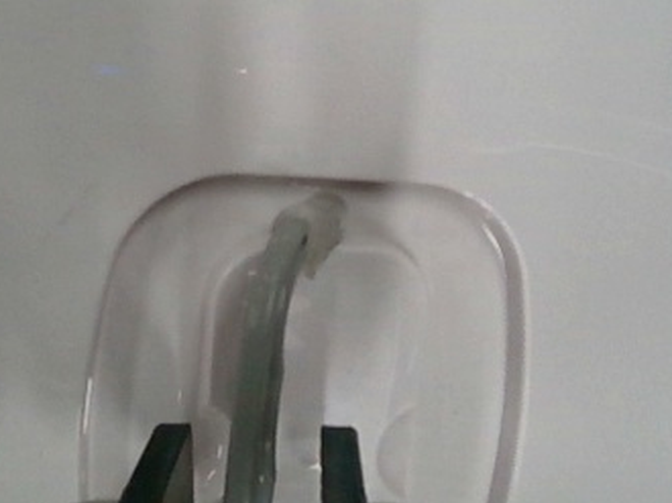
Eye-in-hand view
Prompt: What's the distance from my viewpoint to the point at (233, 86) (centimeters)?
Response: 15.7cm

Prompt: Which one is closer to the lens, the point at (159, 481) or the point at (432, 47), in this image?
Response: the point at (159, 481)

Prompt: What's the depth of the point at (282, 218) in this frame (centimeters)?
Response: 16.6cm

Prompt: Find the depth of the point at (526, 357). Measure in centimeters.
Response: 18.8cm

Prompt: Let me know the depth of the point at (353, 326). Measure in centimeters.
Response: 17.7cm

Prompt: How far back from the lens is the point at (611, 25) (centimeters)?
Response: 16.9cm

